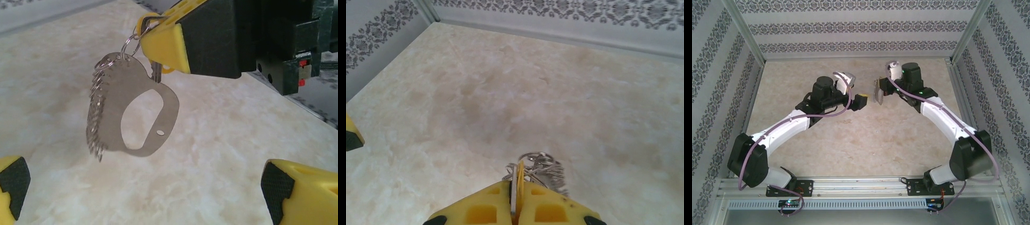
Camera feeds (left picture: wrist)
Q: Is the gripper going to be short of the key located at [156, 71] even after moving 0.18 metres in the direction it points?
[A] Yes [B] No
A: [B] No
